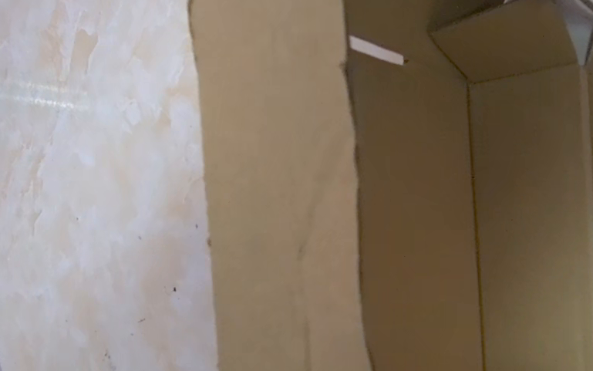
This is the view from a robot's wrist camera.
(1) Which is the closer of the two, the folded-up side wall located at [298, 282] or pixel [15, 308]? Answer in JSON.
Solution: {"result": "folded-up side wall located at [298, 282]"}
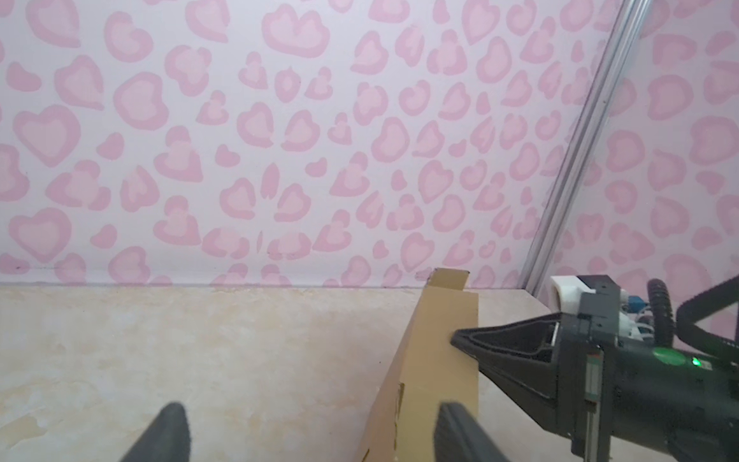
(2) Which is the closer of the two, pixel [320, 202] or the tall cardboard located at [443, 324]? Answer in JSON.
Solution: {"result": "tall cardboard located at [443, 324]"}
